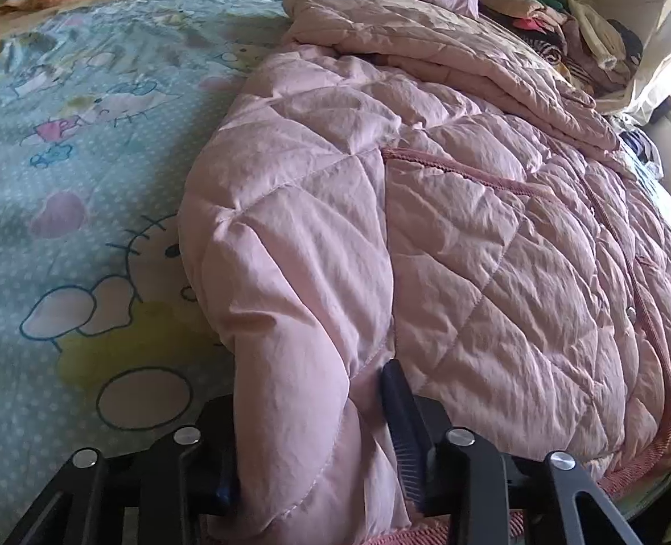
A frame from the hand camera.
estimated depth of the pink quilted coat at [465, 220] = 0.157 metres.
nearest to cam (the point at [557, 341]|the point at [328, 402]) = The point at [328, 402].
lens-to-point at [116, 461] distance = 0.064 metres.
the point at [552, 133] z distance from camera = 0.333 metres.
straight-line distance the point at [406, 346] to the pink quilted coat at [465, 220] = 0.071 metres.
camera range to the point at [406, 346] = 0.124 metres.
